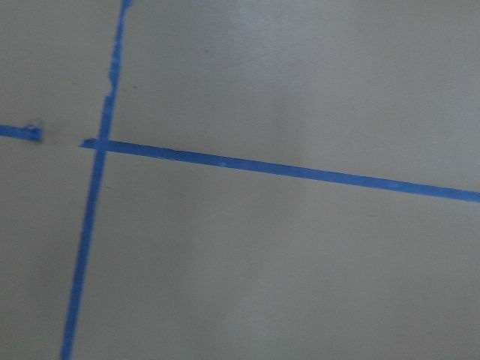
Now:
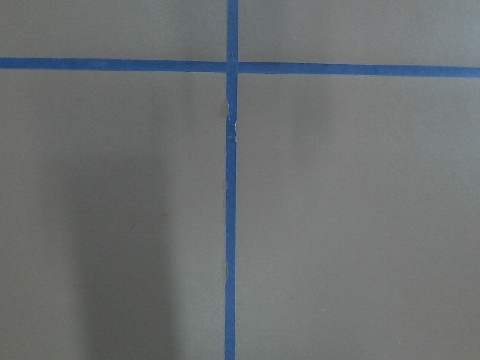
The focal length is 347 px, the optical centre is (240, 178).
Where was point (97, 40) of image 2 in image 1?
[392, 163]
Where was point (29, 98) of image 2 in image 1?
[324, 208]
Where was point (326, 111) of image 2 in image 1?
out of view
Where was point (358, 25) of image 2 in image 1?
out of view
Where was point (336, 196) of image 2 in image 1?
out of view
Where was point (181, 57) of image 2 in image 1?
[462, 186]
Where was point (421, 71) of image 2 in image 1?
out of view
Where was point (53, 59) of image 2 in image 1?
[351, 175]
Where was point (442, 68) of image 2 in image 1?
out of view
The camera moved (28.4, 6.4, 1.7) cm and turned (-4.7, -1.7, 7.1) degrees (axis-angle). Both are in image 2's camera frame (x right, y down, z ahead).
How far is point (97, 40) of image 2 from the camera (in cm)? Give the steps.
In image 1: (392, 163)
Lens distortion: small
Without the rotation = (392, 163) rotated by (4.7, 1.7, -7.1) degrees = (401, 114)
Parallax in x = 401 - 97 = 304 px
Pixels from centre = 401 - 240 = 161 px
Depth = (focal length * move right - pixels from centre * move ahead) / parallax = (347 * 28.4 - 161 * 1.7) / 304 = (9854.8 - 273.7) / 304 = 9581.1 / 304 = 31.5 cm
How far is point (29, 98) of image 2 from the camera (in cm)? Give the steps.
In image 1: (324, 208)
Lens distortion: small
Without the rotation = (324, 208) rotated by (4.7, 1.7, -7.1) degrees = (336, 168)
Parallax in x = 336 - 29 = 307 px
Pixels from centre = 336 - 240 = 96 px
Depth = (focal length * move right - pixels from centre * move ahead) / parallax = (347 * 28.4 - 96 * 1.7) / 307 = (9854.8 - 163.2) / 307 = 9691.6 / 307 = 31.6 cm
